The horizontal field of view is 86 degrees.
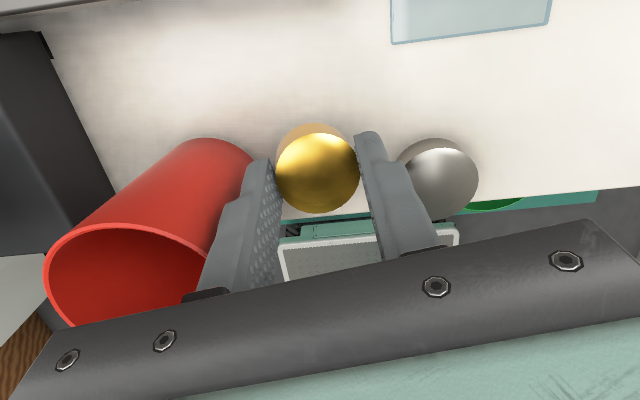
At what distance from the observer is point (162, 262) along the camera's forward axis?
0.585ft

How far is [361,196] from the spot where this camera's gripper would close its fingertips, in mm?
60

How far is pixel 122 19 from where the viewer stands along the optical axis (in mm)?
159

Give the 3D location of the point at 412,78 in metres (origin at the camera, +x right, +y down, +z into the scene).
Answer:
(0.045, -0.060, 0.170)

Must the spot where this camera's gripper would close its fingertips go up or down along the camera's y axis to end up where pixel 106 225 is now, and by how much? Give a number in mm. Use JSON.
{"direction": "down", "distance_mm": 23}

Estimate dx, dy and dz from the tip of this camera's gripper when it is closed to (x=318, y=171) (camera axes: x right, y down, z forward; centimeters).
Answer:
(0.1, 0.3, -1.0)

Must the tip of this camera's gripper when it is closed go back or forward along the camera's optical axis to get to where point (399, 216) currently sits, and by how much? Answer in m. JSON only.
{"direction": "back", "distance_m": 0.058}

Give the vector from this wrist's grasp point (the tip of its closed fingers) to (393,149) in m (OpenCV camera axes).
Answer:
(0.042, -0.012, 0.037)

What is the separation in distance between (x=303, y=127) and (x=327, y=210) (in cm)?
3.8

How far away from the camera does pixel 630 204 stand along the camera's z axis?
119.2cm

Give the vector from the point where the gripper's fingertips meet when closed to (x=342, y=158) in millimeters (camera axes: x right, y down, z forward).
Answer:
(11, -2, -11)

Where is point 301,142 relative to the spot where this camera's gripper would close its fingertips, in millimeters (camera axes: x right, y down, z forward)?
(-6, -8, -14)

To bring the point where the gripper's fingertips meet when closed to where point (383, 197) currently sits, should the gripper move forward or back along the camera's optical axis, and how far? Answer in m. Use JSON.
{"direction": "back", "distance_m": 0.049}

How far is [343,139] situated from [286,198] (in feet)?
0.113

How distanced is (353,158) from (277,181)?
3.3 cm

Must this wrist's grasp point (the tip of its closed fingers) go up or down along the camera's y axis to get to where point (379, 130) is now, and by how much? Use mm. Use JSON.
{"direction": "up", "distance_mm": 22}

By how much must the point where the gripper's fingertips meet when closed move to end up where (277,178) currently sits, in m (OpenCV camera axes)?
(-0.016, 0.006, -0.009)

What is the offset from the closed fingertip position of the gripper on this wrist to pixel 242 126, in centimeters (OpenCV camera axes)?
(-4.0, -2.4, 3.2)

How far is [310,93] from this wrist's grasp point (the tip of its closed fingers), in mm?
45

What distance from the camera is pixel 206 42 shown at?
163 millimetres
